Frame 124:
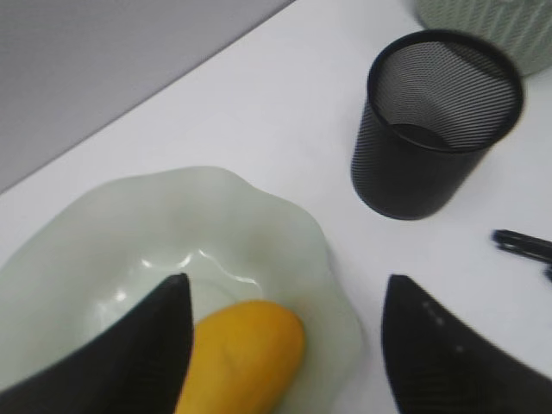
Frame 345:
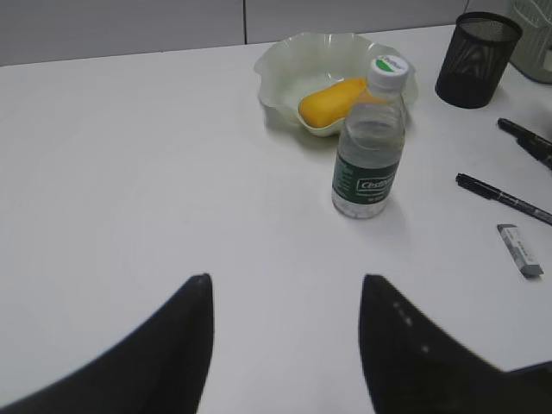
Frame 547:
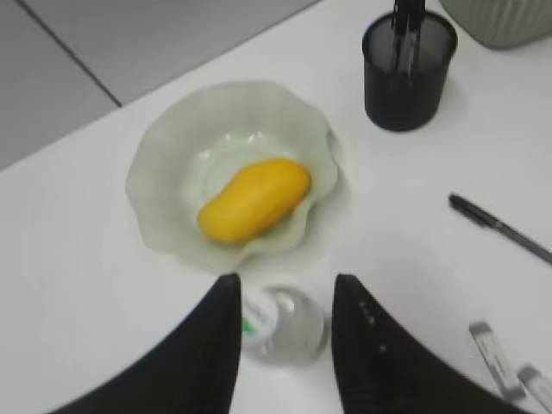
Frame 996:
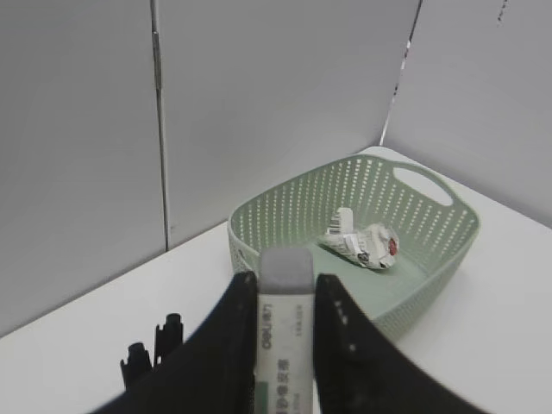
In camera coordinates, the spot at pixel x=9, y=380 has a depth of 0.32 metres.
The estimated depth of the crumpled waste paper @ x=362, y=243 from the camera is 0.43 metres.
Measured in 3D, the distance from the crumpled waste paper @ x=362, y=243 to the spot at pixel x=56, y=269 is 0.28 metres.
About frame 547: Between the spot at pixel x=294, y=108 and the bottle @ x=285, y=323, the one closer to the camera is the bottle @ x=285, y=323.
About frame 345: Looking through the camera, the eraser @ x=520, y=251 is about 0.41 metres away.
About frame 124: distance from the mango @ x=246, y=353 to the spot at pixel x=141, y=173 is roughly 0.18 metres
